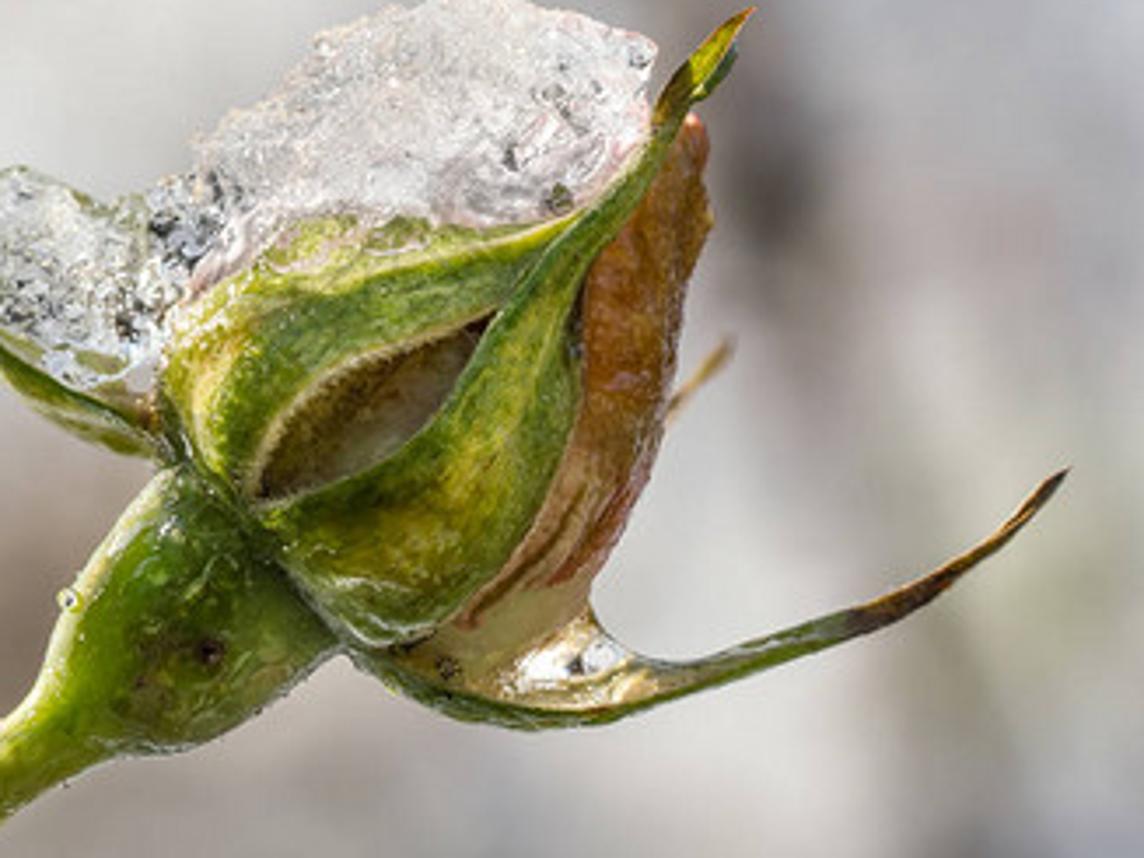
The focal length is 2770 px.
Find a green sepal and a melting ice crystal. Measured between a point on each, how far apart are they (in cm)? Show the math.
Green sepal: pixel (631, 677), depth ≈ 8.1 cm
Melting ice crystal: pixel (302, 159), depth ≈ 8.1 cm
Gap in the image plane ≈ 1.8 cm
Depth gap = 8.1 - 8.1 = 0.0 cm
Distance = √(gap in the image plane² + depth gap²) = √(1.8² + 0.0²) = 1.8 cm
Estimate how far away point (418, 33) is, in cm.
8.3
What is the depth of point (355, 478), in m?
0.079
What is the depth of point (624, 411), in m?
0.082
